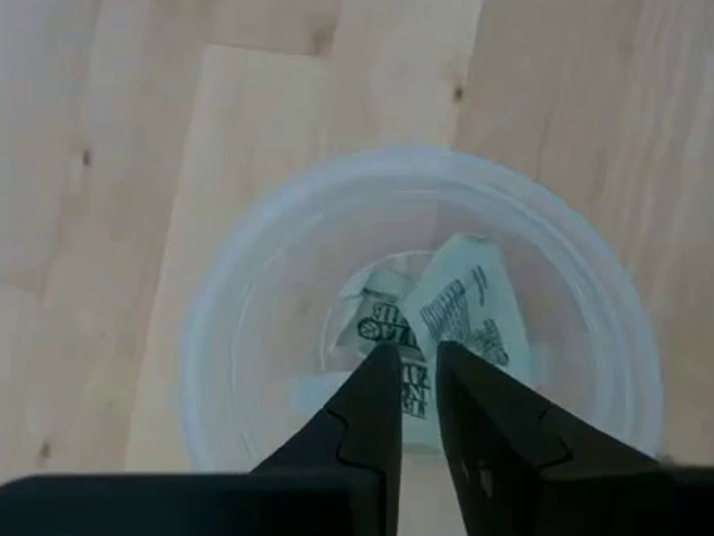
Give the depth of the spot at pixel (579, 506) relative to the camera. Use inches.
=> 1.9 inches
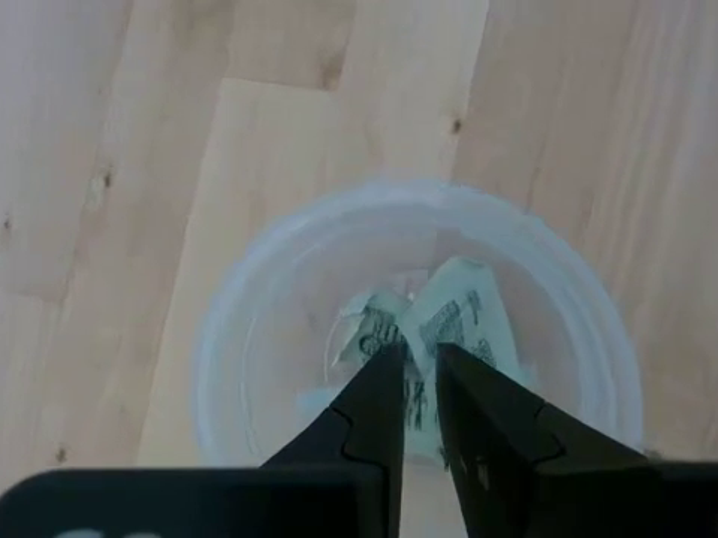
Give the depth of the spot at pixel (66, 135) relative to the camera. Use inches.
=> 7.7 inches
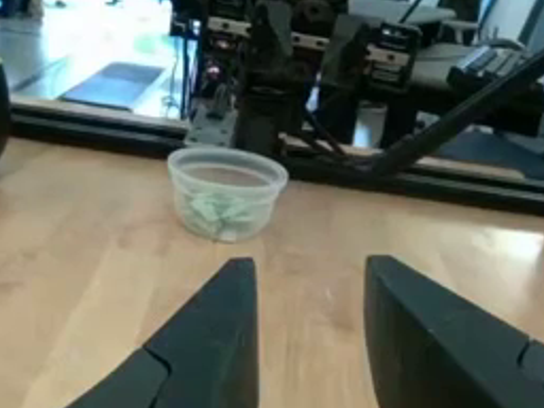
Give the depth of the spot at pixel (381, 343) relative to the camera. Use inches.
=> 3.8 inches
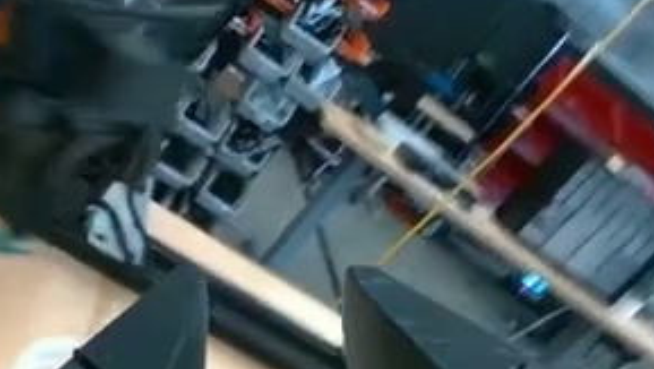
Give the depth of the spot at pixel (98, 23) relative to the camera. Use inches.
=> 14.2 inches
